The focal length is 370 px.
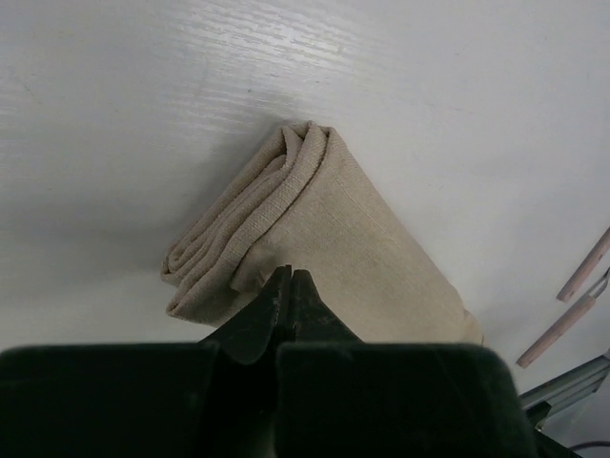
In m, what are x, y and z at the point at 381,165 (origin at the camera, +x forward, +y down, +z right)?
(0.184, -0.034, 0.036)

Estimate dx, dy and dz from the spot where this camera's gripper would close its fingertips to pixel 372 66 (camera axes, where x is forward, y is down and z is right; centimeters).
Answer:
(0.7, -8.7, 3.3)

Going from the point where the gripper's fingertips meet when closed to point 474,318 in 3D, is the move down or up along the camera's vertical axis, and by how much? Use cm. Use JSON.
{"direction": "down", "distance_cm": 4.9}

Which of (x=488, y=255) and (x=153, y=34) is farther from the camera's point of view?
(x=488, y=255)

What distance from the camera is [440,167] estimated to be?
20.6cm

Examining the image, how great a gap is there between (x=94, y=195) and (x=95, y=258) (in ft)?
0.079

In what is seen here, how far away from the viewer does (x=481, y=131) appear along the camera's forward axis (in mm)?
210

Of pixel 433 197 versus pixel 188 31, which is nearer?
pixel 188 31

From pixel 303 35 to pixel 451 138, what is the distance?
0.104m

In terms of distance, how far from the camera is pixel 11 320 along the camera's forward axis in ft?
0.424

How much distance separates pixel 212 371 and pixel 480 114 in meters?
0.212

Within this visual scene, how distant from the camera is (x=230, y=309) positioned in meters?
0.144

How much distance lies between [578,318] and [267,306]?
1.478ft

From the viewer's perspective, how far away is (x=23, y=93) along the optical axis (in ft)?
0.343

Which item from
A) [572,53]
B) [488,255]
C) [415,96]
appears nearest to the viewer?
[415,96]

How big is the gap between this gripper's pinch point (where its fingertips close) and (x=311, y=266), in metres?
0.014

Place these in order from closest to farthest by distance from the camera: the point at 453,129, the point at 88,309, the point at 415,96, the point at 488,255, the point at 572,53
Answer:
the point at 88,309 → the point at 415,96 → the point at 453,129 → the point at 572,53 → the point at 488,255

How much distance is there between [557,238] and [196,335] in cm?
31.2

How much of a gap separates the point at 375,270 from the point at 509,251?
16.6 cm

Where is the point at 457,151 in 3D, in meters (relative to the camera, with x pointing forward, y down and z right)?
(0.207, -0.046, 0.083)

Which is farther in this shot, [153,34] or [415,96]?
[415,96]

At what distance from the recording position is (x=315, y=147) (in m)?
0.131

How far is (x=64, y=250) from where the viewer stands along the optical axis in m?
0.128

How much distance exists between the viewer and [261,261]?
0.459ft

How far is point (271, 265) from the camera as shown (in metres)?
0.145

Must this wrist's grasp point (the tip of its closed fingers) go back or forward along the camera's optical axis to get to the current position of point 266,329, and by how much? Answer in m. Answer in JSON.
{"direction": "back", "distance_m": 0.065}

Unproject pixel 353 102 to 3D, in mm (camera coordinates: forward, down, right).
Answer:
(160, -56, 19)
